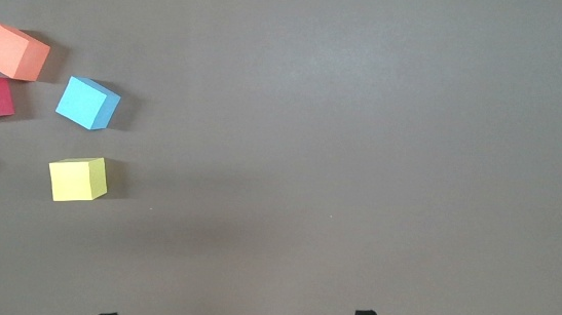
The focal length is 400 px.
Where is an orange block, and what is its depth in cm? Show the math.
Position in the image: (11, 49)
Opposite edges: (3, 73), (22, 32)
Size in pixels = √((22 − 3)² + (73 − 32)²) = 45 px
True size ≈ 6.9 cm
Distance = focal length × true size / size in pixels = 400 × 6.9 / 45 = 61.3 cm
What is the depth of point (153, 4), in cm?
62.4
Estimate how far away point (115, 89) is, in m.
0.647
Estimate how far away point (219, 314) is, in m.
0.707
